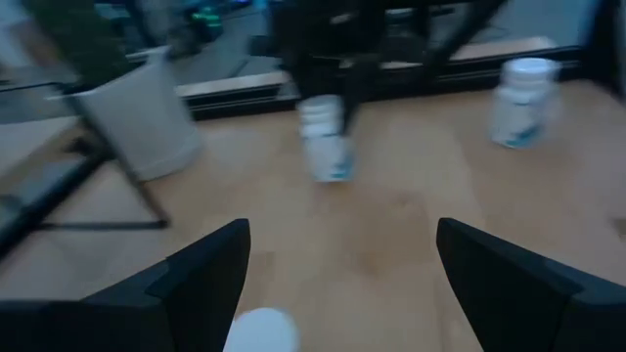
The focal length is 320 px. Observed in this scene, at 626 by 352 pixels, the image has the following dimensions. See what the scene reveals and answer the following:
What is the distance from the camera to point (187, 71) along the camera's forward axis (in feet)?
11.298

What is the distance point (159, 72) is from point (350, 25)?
10.54 inches

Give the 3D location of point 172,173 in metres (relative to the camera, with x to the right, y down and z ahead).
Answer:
(-0.204, -0.008, 0.450)

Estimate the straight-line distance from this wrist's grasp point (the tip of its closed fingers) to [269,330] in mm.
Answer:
95

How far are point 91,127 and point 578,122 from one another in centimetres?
50.2

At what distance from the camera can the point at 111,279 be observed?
317mm

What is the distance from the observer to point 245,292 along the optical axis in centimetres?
27.2

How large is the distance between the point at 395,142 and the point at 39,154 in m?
0.350

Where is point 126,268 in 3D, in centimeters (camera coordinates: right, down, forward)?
(-19.5, 9.2, 32.4)

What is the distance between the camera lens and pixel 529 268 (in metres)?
0.068

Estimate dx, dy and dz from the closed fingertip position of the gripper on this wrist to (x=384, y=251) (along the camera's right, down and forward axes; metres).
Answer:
(0.050, 0.044, 0.166)

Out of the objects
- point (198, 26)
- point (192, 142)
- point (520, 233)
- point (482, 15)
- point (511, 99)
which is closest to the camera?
point (520, 233)

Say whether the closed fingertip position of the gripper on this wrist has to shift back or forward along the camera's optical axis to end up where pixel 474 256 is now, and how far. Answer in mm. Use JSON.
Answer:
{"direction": "back", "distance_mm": 25}

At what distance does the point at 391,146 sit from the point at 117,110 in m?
0.331

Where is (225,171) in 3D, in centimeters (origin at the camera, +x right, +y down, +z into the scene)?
(-12.2, -1.0, 42.7)

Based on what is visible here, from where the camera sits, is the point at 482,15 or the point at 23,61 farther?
the point at 23,61

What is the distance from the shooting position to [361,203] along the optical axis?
32.8 centimetres

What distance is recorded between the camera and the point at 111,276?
320 mm

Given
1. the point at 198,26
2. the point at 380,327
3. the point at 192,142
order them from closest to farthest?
the point at 380,327
the point at 192,142
the point at 198,26

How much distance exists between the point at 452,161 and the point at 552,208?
104mm

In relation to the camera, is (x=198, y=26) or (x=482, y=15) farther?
(x=198, y=26)

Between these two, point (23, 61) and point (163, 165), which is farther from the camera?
point (23, 61)

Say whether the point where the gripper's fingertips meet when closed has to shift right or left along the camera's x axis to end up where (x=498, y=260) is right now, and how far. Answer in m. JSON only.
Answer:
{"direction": "right", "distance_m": 0.034}

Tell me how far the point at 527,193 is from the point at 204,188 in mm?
358

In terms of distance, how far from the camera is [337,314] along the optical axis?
9.48 inches

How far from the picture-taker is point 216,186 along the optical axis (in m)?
0.405

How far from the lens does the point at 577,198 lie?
0.911 ft
